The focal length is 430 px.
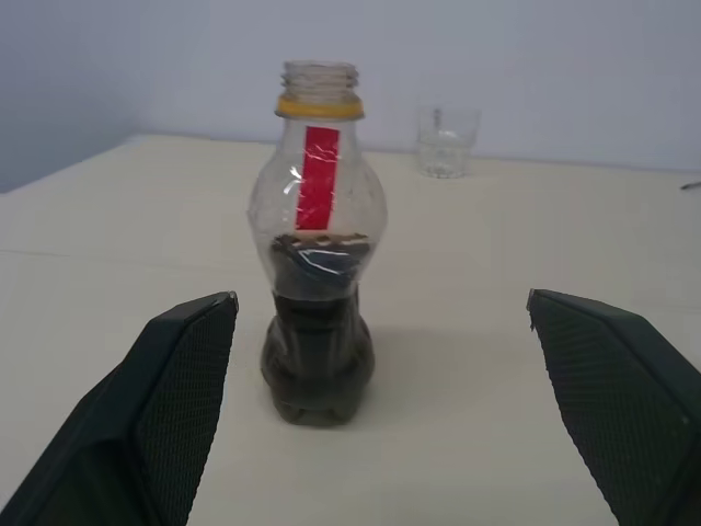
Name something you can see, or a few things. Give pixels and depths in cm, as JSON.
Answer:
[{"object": "bottle", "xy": [319, 259], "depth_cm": 16.8}]

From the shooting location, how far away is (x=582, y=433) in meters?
0.080

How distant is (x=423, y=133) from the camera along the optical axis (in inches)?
21.53

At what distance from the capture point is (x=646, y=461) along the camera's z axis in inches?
2.53

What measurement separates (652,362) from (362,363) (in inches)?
5.82

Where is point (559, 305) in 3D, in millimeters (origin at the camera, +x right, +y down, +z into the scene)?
(43, 8, 89)

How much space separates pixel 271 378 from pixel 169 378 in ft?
0.458

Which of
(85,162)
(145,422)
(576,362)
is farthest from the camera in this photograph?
(85,162)

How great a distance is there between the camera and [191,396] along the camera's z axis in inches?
2.90

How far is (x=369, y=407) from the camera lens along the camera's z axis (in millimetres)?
216

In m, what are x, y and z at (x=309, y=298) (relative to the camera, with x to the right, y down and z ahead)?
(-0.016, 0.013, 0.172)

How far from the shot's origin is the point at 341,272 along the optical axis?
0.560 feet

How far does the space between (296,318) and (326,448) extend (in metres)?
0.065

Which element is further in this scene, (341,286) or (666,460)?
(341,286)

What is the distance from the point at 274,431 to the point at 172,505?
141mm

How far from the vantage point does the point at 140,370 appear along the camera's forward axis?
0.214 feet

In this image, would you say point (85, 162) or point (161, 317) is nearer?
point (161, 317)

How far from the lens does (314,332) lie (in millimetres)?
178
